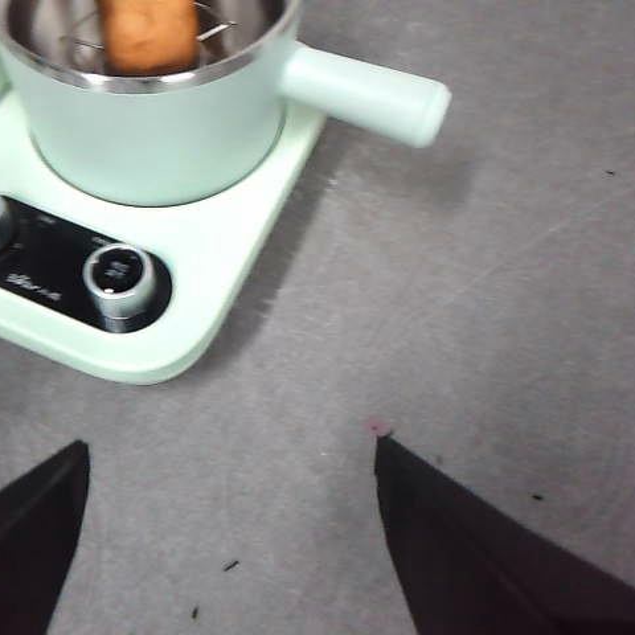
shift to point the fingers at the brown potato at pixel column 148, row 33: left by 0.041 meters and up by 0.095 meters
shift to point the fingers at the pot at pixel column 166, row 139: left by 0.032 meters and up by 0.047 meters
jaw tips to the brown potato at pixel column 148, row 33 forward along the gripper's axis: 0.223 meters
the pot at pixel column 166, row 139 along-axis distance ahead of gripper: 0.195 meters
